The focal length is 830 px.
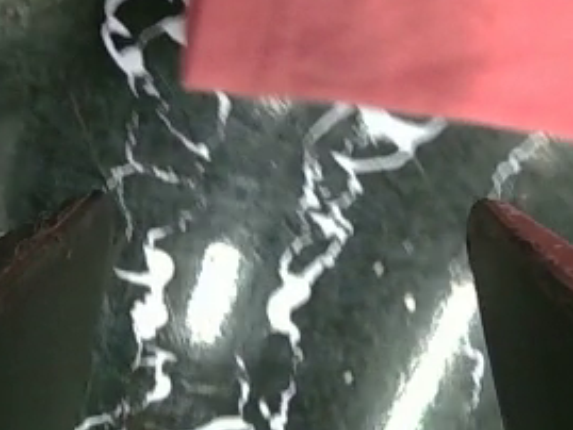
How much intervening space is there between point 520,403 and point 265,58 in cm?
8.0

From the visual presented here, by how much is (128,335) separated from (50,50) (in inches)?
3.16

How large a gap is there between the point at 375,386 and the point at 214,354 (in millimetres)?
46

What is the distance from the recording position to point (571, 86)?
0.562 feet

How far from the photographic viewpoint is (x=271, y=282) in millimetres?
205

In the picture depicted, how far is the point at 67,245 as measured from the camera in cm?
12.5

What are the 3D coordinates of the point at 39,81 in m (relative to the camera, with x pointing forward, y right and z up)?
(0.167, -0.050, 0.027)

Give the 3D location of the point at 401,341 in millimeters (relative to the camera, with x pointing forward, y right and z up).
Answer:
(221, 30, -32)

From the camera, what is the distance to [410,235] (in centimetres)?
19.9

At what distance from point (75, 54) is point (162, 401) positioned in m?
0.105

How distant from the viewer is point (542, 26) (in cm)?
16.3

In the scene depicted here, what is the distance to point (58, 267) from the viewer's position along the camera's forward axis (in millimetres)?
122

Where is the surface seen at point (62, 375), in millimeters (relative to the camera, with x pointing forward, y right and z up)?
(127, -33, -23)

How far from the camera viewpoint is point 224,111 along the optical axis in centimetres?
17.4

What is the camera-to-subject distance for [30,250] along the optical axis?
11.6 centimetres

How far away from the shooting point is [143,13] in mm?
159

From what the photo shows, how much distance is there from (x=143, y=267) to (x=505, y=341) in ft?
0.316

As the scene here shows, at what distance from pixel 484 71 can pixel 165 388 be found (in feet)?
0.391
